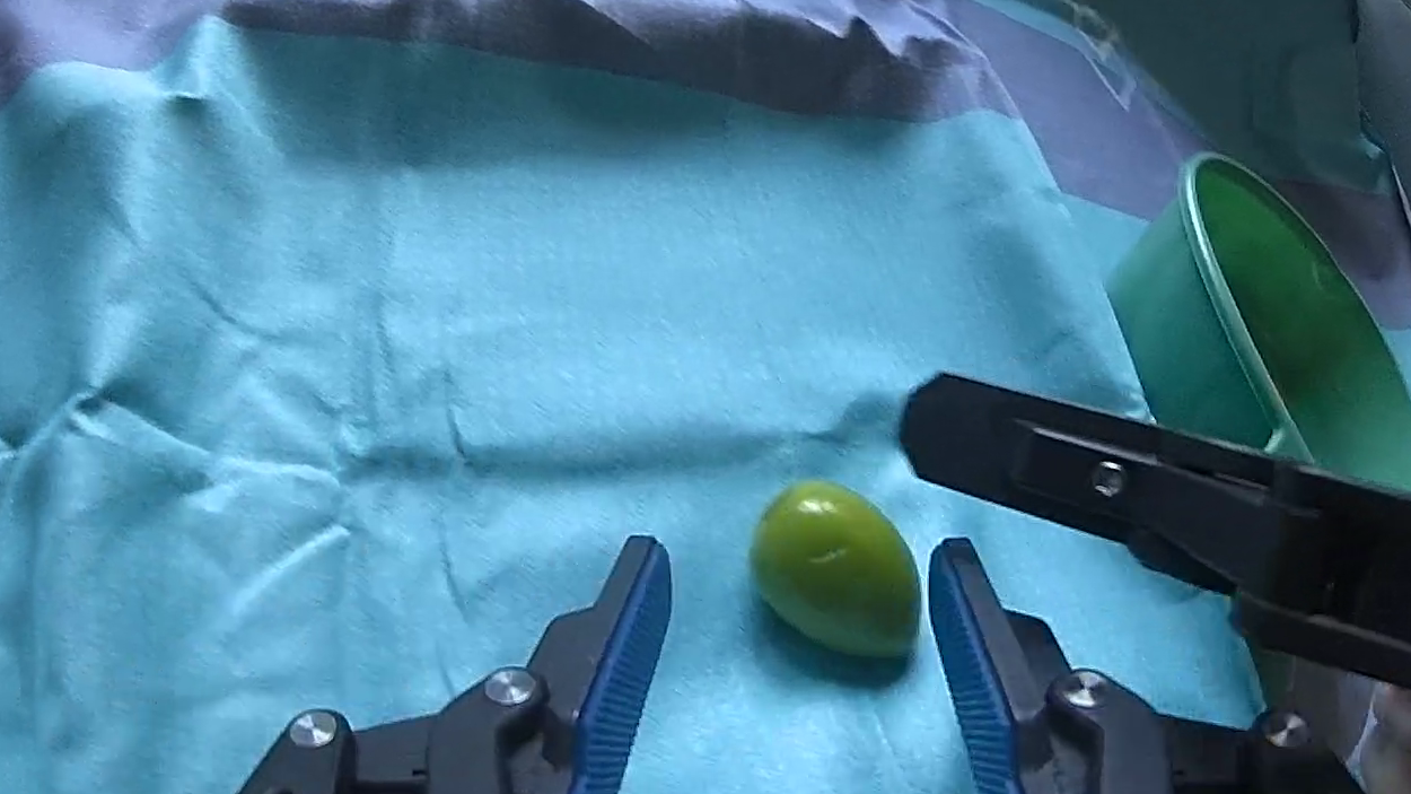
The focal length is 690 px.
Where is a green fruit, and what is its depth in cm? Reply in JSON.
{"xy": [830, 563], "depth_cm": 13.9}
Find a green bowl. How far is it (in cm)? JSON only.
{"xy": [1269, 293], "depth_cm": 30.6}
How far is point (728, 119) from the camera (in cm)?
22.6
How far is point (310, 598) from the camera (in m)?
0.110
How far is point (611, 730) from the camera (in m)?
0.080
